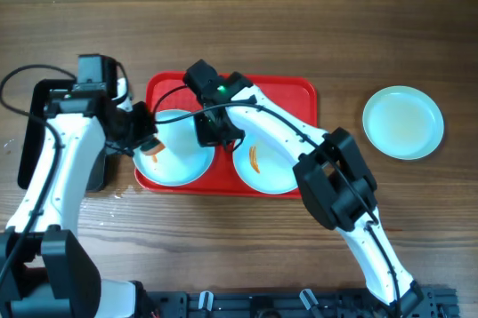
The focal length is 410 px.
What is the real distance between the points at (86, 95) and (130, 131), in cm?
14.6
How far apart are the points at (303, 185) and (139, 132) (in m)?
0.33
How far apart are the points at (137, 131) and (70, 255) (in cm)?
33.9
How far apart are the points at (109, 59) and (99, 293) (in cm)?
36.0
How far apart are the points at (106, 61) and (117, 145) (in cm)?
15.9
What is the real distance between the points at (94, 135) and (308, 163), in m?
0.28
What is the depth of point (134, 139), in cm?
72.5
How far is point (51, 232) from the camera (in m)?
0.41
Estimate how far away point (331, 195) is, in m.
0.55
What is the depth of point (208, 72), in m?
0.74
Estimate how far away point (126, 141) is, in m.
0.71
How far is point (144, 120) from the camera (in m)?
0.72
